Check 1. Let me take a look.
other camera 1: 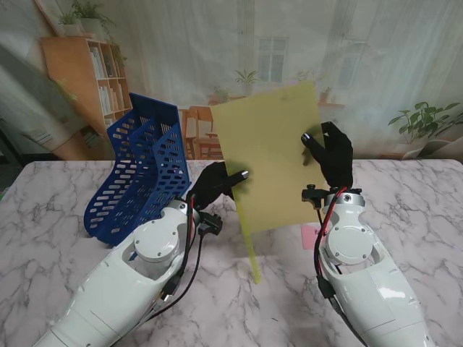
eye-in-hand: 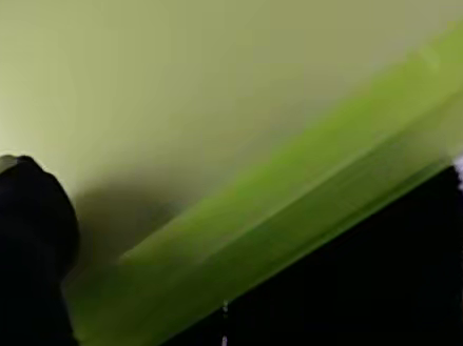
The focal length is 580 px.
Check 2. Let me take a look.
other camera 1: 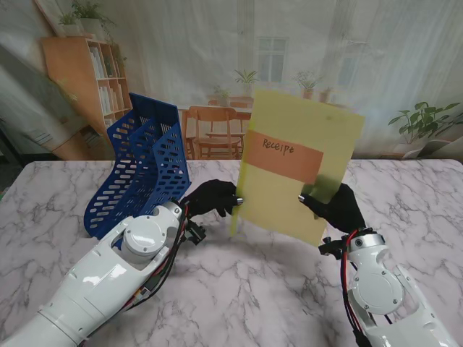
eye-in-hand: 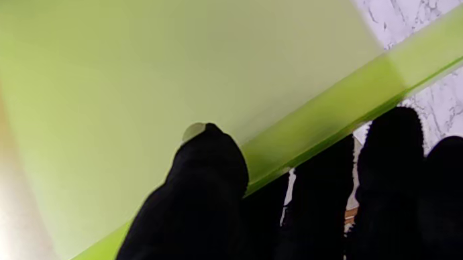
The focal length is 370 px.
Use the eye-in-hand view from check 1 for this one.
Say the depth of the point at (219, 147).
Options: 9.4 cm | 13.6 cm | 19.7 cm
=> 13.6 cm
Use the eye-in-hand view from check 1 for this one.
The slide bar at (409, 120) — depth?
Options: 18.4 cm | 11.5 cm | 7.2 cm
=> 11.5 cm
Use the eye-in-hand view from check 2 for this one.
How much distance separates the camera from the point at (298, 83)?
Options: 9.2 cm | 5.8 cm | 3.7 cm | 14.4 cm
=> 14.4 cm
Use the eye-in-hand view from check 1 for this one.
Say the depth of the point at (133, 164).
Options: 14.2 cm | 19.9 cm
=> 14.2 cm
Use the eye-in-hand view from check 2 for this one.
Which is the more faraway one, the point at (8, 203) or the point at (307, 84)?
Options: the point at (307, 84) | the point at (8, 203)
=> the point at (8, 203)
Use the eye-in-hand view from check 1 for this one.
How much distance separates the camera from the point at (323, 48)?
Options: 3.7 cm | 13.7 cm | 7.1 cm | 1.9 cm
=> 13.7 cm
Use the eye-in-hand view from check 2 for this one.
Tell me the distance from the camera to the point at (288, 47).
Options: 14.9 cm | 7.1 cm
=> 14.9 cm
